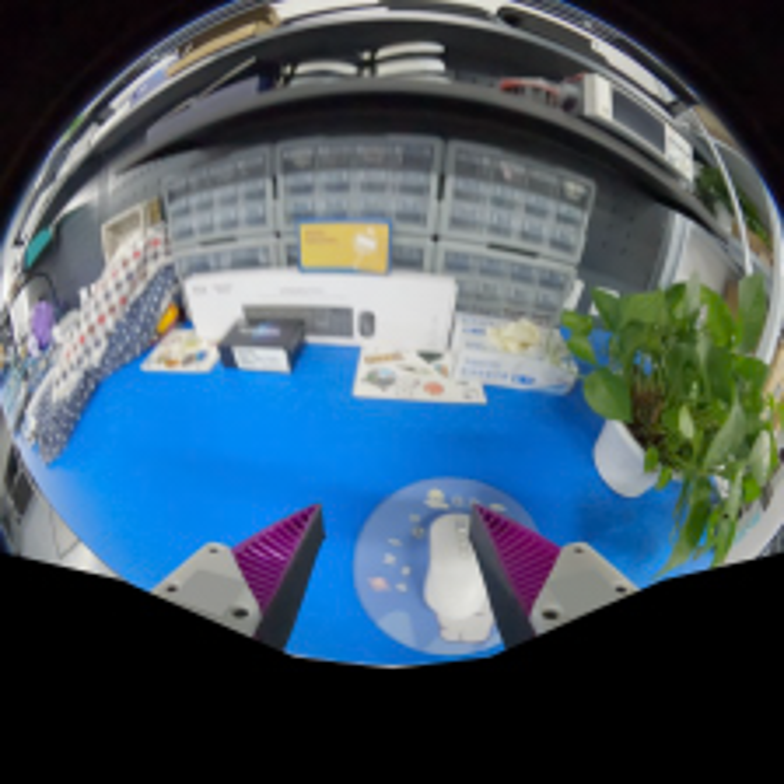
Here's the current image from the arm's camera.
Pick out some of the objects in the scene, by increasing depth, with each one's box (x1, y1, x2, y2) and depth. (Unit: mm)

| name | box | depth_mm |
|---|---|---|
| white computer mouse | [424, 514, 494, 640] | 261 |
| round blue mouse pad | [354, 480, 536, 658] | 286 |
| clear plastic drawer cabinet | [276, 136, 441, 234] | 413 |
| clear plastic drawer cabinet | [441, 140, 595, 266] | 415 |
| clear plastic drawer cabinet | [164, 147, 273, 248] | 431 |
| yellow box | [301, 220, 392, 273] | 437 |
| small black box | [220, 318, 304, 374] | 473 |
| sticker sheet | [354, 346, 486, 406] | 508 |
| white keyboard box | [186, 270, 458, 350] | 513 |
| sticker sheet | [140, 329, 217, 371] | 536 |

